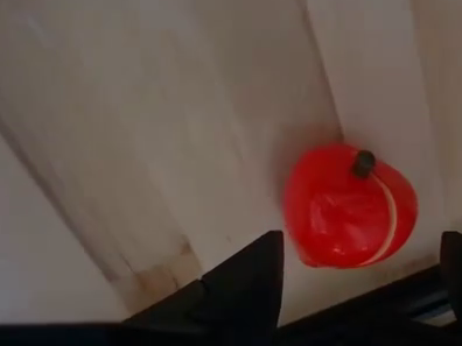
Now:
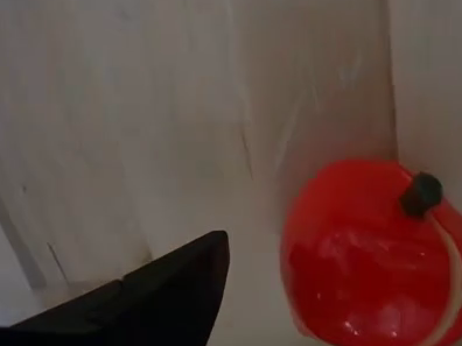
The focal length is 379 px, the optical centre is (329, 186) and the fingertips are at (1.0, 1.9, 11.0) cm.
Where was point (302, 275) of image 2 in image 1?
[301, 228]
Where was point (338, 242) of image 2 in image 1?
[320, 204]
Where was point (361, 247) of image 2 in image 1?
[333, 203]
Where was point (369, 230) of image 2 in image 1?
[336, 192]
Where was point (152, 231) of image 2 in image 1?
[184, 217]
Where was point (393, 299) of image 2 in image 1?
[360, 230]
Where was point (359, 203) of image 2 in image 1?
[326, 172]
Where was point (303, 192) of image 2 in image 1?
[289, 173]
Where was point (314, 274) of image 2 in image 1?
[309, 225]
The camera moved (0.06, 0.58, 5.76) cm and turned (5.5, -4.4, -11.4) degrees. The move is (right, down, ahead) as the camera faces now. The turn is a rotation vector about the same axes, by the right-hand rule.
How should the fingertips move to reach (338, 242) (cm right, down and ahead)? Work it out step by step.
Match in image 1: (320, 204)
Lens distortion: small
Corrected for the turn = (320, 204) rotated by (-5.5, 4.4, 11.4) degrees = (342, 241)
Disparity in x = 342 − 338 = 4 px, too small to triangulate
Depth ≈ 9.5 cm
Right of the camera = (x − centre x) × depth / focal length = (338 − 329) × 9.5 / 379 = 0.2 cm
Down from the camera = (y − centre y) × depth / focal length = (242 − 186) × 9.5 / 379 = 1.4 cm
Offset = (right, down, depth) − fingertips = (0.2, 1.4, 9.5) − (1.0, 1.9, 11.0) = (-0.8, -0.5, -1.5) cm
Would closing now pinch that exact spot? yes
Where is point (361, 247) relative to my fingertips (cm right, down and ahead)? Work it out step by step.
Match in image 1: (333, 203)
Lens distortion: small
Corrected for the turn = (333, 203) rotated by (-5.5, 4.4, 11.4) degrees = (355, 243)
Disparity in x = 355 − 361 = -6 px, too small to triangulate
Depth ≈ 9.3 cm
Right of the camera = (x − centre x) × depth / focal length = (361 − 329) × 9.3 / 379 = 0.8 cm
Down from the camera = (y − centre y) × depth / focal length = (247 − 186) × 9.3 / 379 = 1.5 cm
Offset = (right, down, depth) − fingertips = (0.8, 1.5, 9.3) − (1.0, 1.9, 11.0) = (-0.2, -0.4, -1.7) cm
Would closing now pinch that exact spot? yes
